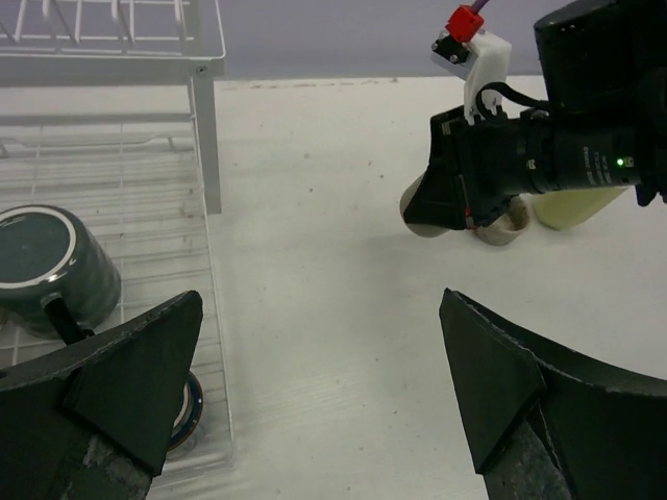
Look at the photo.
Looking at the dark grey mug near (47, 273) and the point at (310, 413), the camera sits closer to the dark grey mug near (47, 273).
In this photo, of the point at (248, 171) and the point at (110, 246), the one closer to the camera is the point at (110, 246).
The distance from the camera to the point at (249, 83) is 62.3 cm.
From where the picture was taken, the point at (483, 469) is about 11.1 cm away.
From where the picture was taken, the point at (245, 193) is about 52.0 cm away.
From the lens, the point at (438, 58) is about 31.5 cm away.
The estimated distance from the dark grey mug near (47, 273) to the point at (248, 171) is 29.0 cm.
